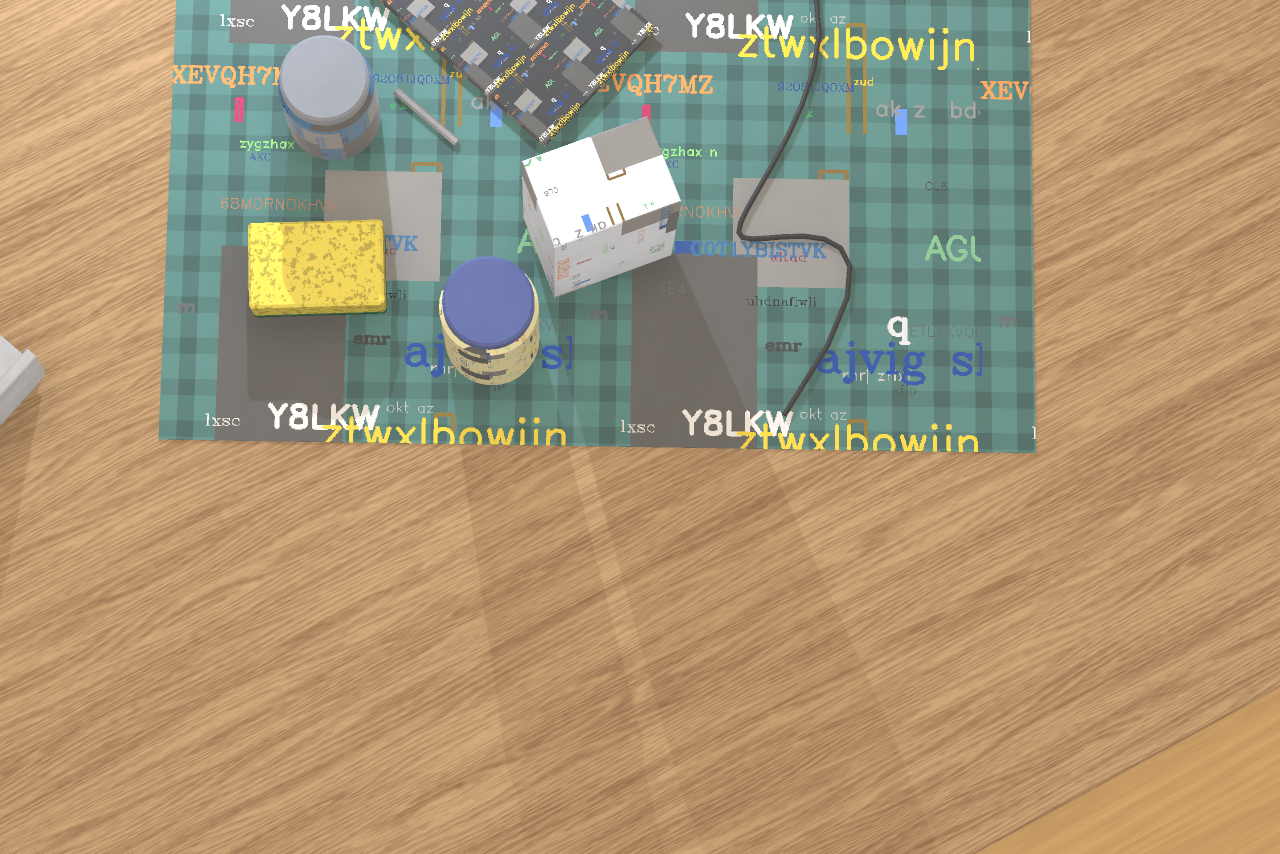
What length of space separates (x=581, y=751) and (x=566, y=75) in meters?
0.504

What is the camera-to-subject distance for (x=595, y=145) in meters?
1.891

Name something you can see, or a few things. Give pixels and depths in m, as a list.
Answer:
- jar [329, 97]: 1.950 m

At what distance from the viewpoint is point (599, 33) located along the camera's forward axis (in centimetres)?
206.3

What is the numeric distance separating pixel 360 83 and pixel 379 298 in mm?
158

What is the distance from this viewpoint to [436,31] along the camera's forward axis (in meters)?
2.059

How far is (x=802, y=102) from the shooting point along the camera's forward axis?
2.065m

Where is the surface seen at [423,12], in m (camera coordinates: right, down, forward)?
(-0.163, -0.312, 2.061)

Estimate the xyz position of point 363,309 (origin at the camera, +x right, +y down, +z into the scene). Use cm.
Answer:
(-20.3, -8.6, 201.4)

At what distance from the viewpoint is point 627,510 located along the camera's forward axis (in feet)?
6.607

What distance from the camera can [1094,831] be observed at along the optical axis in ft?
8.979

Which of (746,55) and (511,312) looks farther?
(746,55)

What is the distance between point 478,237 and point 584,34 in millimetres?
174

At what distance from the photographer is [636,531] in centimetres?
201.2

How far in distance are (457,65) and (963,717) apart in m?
0.613

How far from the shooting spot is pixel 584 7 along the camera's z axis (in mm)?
2066
